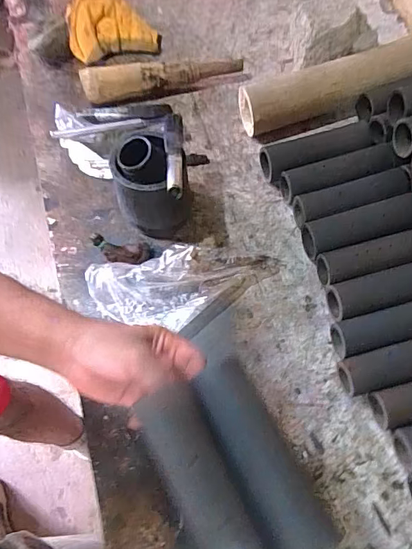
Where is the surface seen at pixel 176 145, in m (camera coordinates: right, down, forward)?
(-0.035, -0.163, 0.607)

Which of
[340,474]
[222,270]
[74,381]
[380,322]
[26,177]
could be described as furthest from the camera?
[26,177]

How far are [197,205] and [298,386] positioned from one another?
34.1 centimetres

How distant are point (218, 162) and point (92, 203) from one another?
220mm

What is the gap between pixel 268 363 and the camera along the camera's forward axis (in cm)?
53.9

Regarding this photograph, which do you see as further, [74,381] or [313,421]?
[313,421]

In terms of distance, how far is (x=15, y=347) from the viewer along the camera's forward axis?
347 mm

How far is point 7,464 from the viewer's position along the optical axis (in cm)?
98.6

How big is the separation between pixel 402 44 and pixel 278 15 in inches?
10.92

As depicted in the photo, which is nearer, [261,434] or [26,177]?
[261,434]

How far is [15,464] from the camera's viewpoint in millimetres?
986

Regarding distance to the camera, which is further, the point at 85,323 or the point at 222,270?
the point at 222,270

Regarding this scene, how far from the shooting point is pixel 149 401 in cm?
32.0

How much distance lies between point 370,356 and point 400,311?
0.282 ft

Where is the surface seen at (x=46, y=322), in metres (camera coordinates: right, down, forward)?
(-0.130, 0.045, 0.340)

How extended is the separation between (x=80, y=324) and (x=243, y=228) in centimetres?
38.1

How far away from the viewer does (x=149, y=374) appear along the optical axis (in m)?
0.323

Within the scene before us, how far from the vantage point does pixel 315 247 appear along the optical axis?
0.615 m

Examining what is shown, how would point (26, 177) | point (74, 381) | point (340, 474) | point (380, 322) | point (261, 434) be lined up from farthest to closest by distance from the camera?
point (26, 177), point (380, 322), point (340, 474), point (74, 381), point (261, 434)

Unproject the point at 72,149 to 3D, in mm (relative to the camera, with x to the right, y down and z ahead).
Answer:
(-213, -188, 748)

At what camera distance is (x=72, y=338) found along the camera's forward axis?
334 millimetres

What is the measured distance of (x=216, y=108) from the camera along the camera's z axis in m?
0.797

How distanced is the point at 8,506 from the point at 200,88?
1013mm
